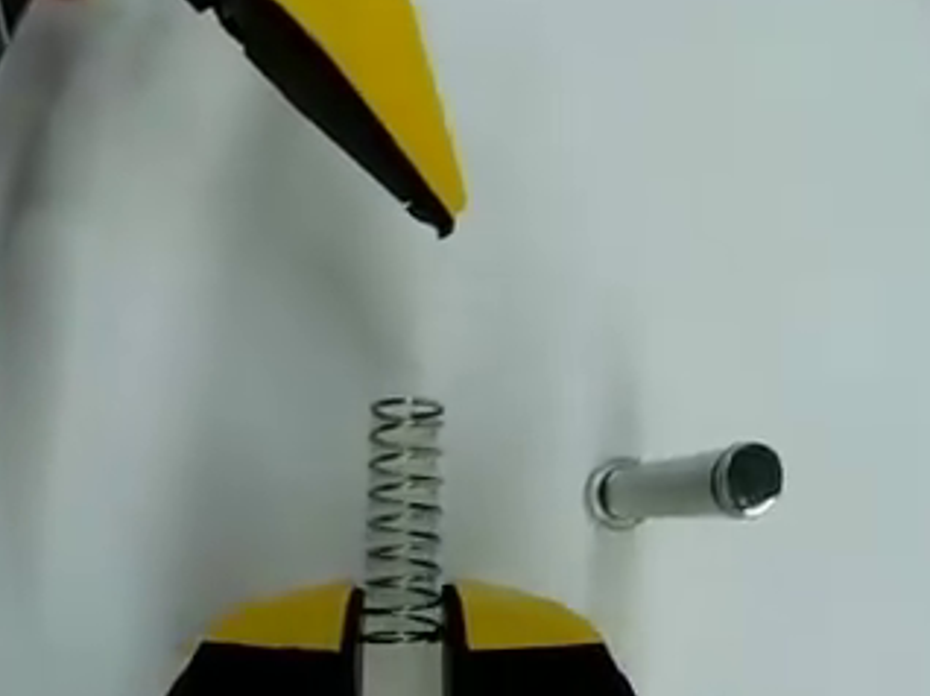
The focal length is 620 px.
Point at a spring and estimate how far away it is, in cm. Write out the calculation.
Position in the image: (405, 422)
Opposite edges: (367, 520), (440, 521)
Size in pixels = sqrt((440 - 367)^2 + (521 - 520)^2) = 73 px
Actual size: about 1.6 cm
Depth = focal length * actual size / size in pixels = 620 * 1.6 / 73 = 13.6 cm
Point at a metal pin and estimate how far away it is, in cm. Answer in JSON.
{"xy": [738, 481], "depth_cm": 7.6}
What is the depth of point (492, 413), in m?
0.14
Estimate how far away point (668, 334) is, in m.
0.14
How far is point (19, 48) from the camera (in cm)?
17.8
